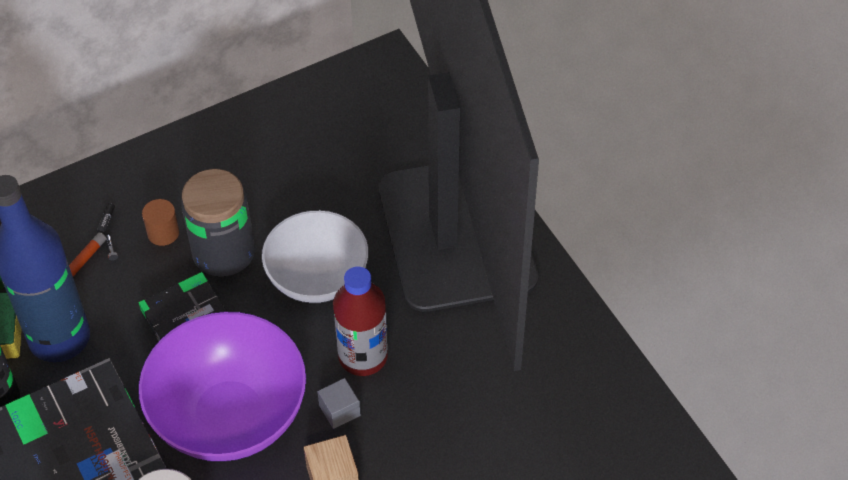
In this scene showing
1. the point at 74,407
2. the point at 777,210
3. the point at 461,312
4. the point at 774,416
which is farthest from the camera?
the point at 777,210

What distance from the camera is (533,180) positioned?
4.702ft

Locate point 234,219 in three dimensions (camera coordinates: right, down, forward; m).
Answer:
(-0.228, -0.025, 1.880)

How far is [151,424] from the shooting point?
1.76 m

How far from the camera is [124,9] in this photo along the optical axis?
2.17 metres

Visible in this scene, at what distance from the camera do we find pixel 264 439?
1.81 metres

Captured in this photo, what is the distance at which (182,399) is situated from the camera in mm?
1851

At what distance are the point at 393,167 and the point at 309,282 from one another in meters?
0.21

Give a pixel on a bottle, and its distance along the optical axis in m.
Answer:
(360,324), 1.786 m

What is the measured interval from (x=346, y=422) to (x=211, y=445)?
15.9cm

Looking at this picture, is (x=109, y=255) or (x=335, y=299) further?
(x=109, y=255)

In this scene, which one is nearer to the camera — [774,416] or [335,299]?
[335,299]

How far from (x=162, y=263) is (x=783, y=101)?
5.330 feet

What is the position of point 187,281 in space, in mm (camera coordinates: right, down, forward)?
(-291, 51, 1927)

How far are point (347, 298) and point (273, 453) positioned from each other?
0.21m

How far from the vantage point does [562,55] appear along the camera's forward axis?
127.79 inches

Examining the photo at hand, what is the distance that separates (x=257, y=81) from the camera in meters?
2.42

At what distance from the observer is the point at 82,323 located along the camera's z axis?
1878mm
